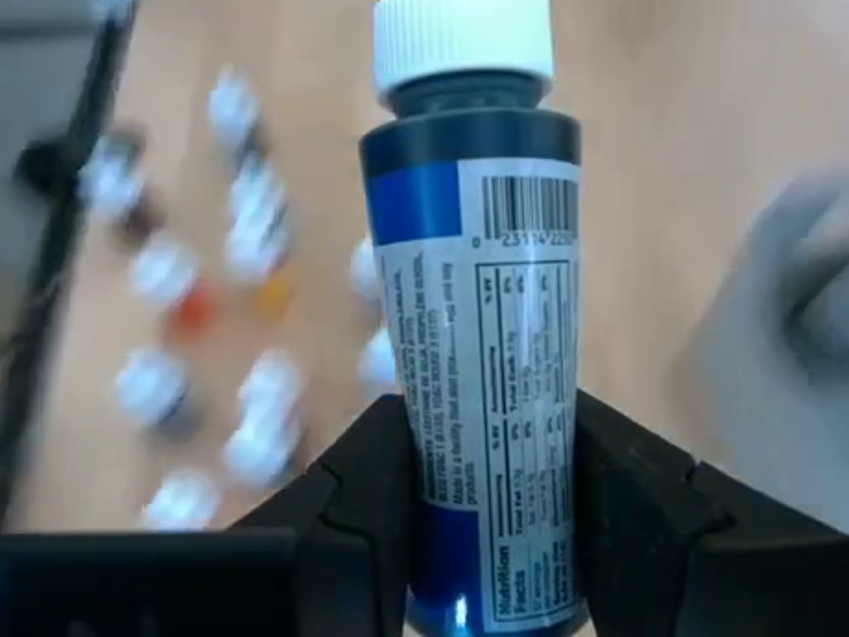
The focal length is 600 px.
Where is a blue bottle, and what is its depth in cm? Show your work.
Location: (469, 250)
Opposite edges: (382, 305), (576, 303)
Apparent size = √((576 − 382)² + (305 − 303)²) = 194 px
Actual size ≈ 2.7 cm
Distance from the camera = focal length × actual size ÷ apparent size = 600 × 2.7 ÷ 194 = 8.4 cm
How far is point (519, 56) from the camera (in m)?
0.08
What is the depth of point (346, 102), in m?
0.32
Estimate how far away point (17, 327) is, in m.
0.27
